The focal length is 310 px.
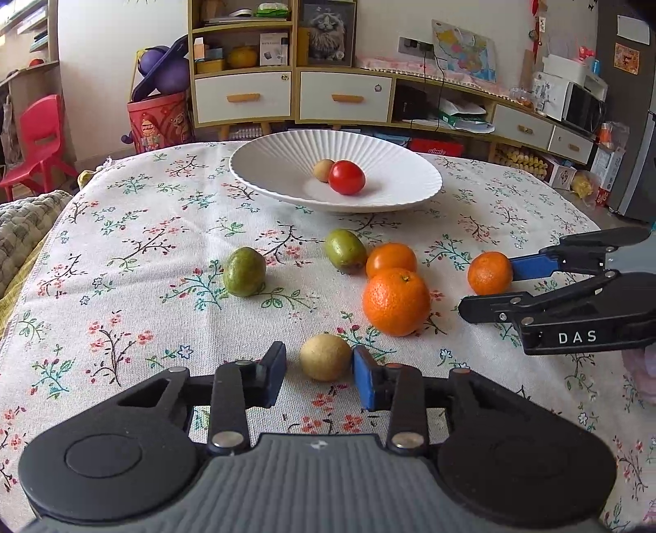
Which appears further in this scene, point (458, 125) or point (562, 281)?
point (458, 125)

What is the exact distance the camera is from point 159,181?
12.38 inches

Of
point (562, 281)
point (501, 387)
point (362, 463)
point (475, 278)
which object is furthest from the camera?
point (562, 281)

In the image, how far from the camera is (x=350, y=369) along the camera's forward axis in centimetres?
15.8

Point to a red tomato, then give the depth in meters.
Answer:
[347, 177], 0.280 meters

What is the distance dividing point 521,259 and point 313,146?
0.862 ft

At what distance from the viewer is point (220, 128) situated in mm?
1037

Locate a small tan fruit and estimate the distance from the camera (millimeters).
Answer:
[323,169], 305 millimeters

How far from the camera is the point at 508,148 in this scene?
128.3 centimetres

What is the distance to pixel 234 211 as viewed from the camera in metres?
0.264

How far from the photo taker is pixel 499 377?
15.3 centimetres

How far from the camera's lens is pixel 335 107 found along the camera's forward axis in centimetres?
102.3

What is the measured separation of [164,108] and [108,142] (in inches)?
20.13

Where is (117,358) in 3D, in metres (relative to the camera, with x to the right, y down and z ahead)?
(-0.117, 0.045, 0.146)

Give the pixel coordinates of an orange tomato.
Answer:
[390,257]

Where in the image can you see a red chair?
(39,140)

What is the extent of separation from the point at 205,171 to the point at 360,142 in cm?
19.3

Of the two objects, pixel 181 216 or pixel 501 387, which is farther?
pixel 181 216

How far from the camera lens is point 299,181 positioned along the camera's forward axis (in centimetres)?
30.8

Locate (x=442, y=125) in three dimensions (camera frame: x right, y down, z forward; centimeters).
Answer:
(53.0, -66.5, 111.4)

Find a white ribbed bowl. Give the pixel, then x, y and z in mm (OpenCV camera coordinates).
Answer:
(390,193), at (70, -86, 287)

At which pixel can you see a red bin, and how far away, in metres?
(158, 119), 0.915 metres

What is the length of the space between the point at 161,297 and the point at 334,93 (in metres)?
1.075
